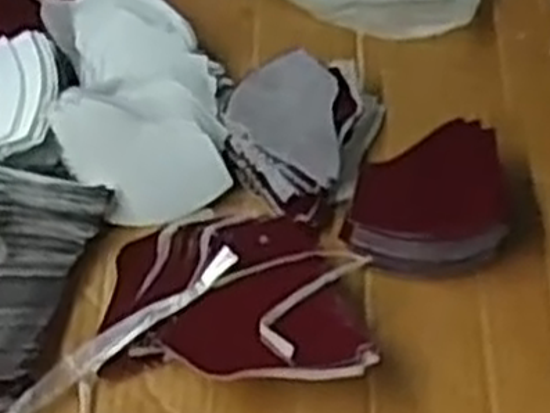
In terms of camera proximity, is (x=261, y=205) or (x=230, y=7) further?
(x=230, y=7)

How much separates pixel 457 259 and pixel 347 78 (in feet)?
0.50

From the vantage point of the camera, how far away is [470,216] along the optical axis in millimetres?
619

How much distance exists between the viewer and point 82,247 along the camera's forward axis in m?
0.60

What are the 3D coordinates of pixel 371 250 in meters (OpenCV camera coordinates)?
(0.054, 0.024, 0.603)

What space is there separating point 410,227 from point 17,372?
9.22 inches

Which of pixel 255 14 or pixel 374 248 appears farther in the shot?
pixel 255 14

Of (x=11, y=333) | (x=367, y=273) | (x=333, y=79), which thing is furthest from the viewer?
(x=333, y=79)

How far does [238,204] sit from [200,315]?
0.340ft

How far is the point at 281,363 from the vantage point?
21.24 inches

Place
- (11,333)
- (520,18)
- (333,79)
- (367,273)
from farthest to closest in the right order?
(520,18) → (333,79) → (367,273) → (11,333)

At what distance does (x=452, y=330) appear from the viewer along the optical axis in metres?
0.59

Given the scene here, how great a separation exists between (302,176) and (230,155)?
47 mm

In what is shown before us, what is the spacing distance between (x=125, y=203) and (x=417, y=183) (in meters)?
0.17

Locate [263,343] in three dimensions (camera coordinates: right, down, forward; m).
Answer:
(-0.006, 0.070, 0.547)

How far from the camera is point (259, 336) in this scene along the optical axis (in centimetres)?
54.8

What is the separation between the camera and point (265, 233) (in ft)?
2.00

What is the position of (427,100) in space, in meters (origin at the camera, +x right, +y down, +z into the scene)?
(0.097, -0.068, 0.701)

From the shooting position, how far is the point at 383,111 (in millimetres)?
692

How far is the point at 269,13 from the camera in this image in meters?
0.76

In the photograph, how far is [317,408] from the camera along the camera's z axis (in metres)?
0.56

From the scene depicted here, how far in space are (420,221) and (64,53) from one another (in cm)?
24.1
